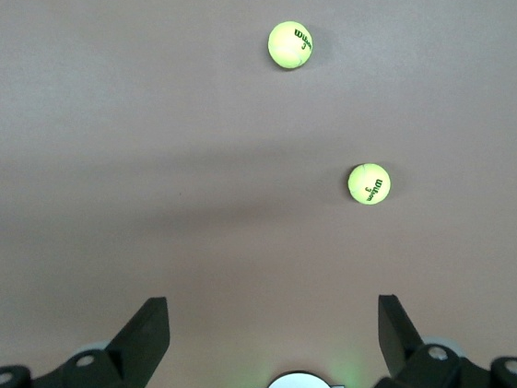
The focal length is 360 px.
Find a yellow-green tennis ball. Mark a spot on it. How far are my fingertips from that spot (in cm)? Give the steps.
Where the fingertips would meet: pixel (273, 301), depth ~ 16.4 cm
Yellow-green tennis ball: pixel (289, 39), depth ~ 52.1 cm
Ahead = object depth - fingertip depth = 52.1 - 16.4 = 35.7 cm
Right of the fingertips ~ 0.0 cm
Down from the fingertips ~ -25.4 cm
Distance = sqrt(ahead**2 + right**2 + down**2) = sqrt(35.7**2 + 0.0**2 + (-25.4)**2) = 43.8 cm
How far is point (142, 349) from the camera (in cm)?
12.4
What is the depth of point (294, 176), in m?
0.627
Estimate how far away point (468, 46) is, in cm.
57.3
